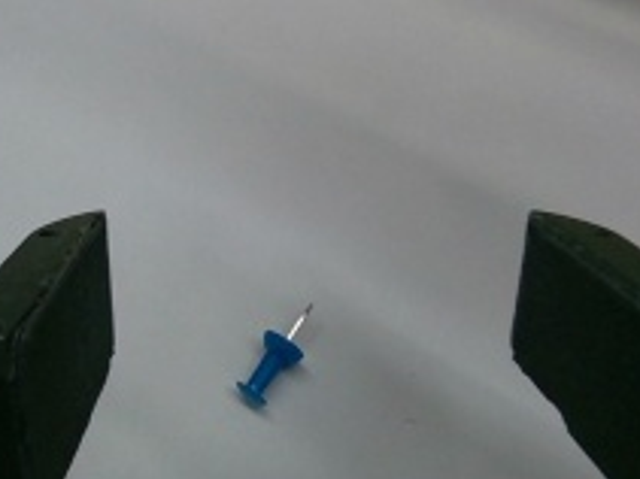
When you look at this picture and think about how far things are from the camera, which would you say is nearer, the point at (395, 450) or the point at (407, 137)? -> The point at (395, 450) is nearer the lens.
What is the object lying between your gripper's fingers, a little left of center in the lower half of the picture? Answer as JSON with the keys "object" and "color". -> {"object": "pushpin", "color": "blue"}
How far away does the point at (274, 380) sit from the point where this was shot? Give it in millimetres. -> The point at (274, 380) sits about 135 millimeters away.
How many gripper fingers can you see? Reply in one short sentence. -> I can see two gripper fingers.
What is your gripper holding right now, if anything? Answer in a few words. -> Nothing, it's open and empty.
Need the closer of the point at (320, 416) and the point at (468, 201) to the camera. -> Going with the point at (320, 416).
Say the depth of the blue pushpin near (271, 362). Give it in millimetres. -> 134 millimeters from the camera.
